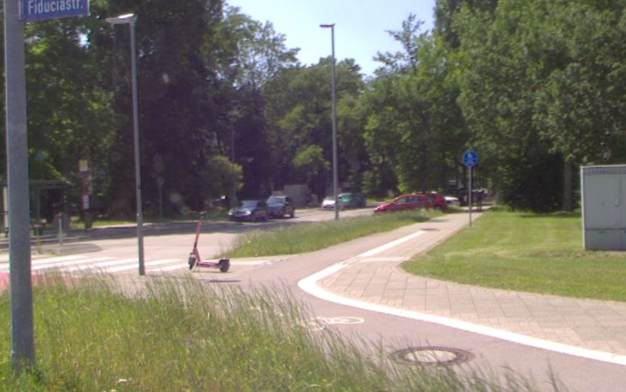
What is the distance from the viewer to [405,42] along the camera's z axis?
58.1 metres

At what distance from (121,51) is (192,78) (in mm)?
9445

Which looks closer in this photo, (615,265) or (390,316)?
(390,316)

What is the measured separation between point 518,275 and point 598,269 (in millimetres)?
1391

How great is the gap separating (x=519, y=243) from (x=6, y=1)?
606 inches

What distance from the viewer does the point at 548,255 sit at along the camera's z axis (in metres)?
15.2

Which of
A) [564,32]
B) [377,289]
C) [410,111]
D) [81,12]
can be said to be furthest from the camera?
[410,111]

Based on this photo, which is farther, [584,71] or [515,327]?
[584,71]

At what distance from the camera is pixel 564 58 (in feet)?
86.4

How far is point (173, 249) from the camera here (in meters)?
23.3

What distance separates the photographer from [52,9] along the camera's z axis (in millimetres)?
5966

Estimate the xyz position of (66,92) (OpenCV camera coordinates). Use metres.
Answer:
(-13.91, -5.60, 41.50)

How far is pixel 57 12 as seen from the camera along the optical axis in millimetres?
5952

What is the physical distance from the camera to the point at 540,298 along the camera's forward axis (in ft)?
31.6

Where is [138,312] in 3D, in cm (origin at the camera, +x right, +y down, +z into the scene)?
(-188, 120, 796)

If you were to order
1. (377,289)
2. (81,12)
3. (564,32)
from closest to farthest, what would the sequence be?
1. (81,12)
2. (377,289)
3. (564,32)

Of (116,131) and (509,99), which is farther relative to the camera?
(116,131)

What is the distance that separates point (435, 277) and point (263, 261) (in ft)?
20.0

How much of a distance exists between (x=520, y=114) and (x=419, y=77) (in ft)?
52.2

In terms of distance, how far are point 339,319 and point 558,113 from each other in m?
18.1

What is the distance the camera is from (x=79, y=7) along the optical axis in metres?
5.76

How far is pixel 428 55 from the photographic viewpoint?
53097mm

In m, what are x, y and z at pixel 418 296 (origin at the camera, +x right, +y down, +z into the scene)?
(1.44, 1.33, 10.32)
